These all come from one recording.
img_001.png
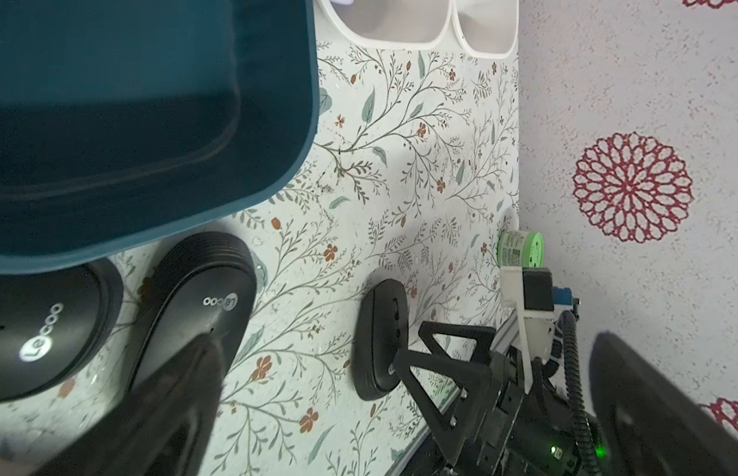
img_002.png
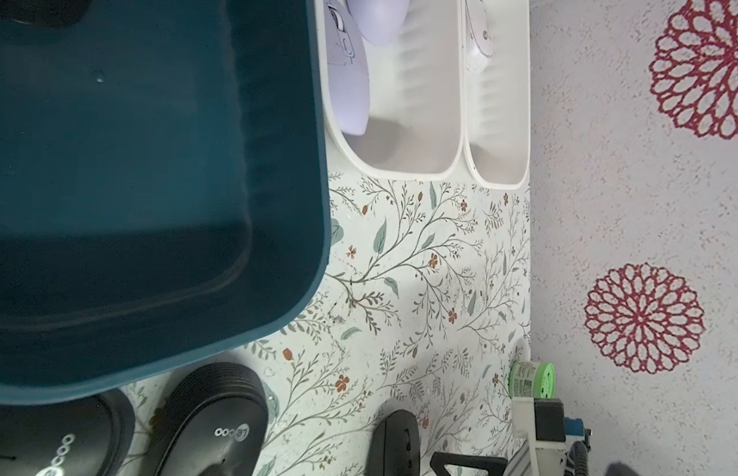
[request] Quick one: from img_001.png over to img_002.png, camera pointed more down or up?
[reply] up
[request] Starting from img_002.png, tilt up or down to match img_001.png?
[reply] down
